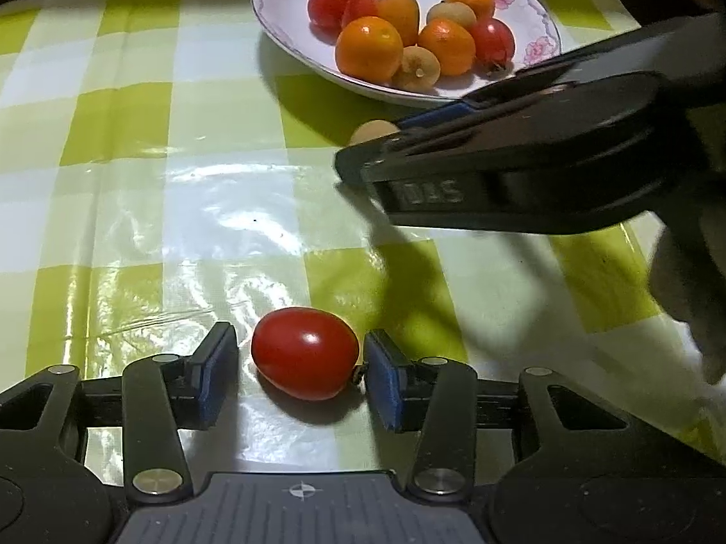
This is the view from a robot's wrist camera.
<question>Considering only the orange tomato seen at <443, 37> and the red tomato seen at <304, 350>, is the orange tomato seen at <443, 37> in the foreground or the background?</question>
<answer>the background</answer>
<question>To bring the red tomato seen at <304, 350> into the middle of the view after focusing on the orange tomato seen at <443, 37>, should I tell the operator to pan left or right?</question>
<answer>left</answer>
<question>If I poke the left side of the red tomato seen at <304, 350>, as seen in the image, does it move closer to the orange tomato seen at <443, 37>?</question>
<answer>yes</answer>
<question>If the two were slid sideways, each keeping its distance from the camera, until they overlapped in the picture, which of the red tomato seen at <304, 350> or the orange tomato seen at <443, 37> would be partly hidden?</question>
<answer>the orange tomato</answer>
